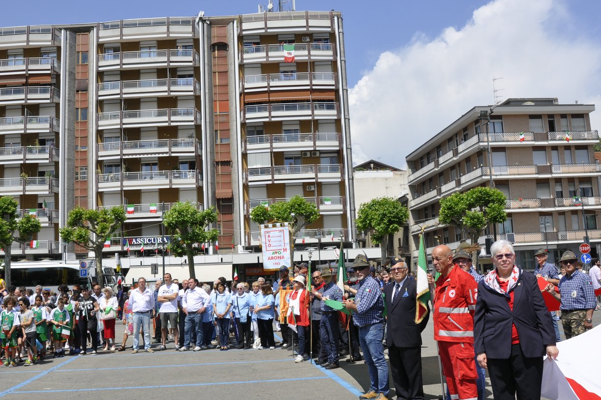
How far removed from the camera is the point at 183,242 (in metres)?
41.7

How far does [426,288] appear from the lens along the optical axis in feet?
25.3

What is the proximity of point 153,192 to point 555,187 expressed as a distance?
38.0 meters

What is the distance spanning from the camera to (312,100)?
174 ft

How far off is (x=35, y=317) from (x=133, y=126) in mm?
38774

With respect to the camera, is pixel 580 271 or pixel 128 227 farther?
pixel 128 227

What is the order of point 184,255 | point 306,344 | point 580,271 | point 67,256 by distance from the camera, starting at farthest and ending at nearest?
point 67,256 > point 184,255 > point 306,344 > point 580,271

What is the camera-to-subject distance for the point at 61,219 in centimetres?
5191

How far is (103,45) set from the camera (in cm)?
5407

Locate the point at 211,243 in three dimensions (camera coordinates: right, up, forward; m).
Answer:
(-7.60, -3.69, 49.89)

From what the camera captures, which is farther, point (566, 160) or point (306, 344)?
point (566, 160)

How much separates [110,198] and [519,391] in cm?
4994

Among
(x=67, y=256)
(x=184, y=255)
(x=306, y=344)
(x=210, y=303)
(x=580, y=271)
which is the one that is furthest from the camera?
(x=67, y=256)

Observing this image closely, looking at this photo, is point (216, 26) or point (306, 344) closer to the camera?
point (306, 344)

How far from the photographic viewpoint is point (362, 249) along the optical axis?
5085cm

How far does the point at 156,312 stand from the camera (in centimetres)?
1745

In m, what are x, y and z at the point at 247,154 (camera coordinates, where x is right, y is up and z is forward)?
(-4.80, 4.06, 52.69)

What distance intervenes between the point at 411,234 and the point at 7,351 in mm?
62066

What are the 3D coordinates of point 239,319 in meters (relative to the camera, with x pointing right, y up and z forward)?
(-1.74, -3.38, 16.53)

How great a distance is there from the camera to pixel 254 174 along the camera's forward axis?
5200 cm

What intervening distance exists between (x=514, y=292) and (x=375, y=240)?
54320 millimetres

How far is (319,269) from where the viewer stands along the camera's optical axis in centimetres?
1753

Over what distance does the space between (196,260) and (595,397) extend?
146 ft
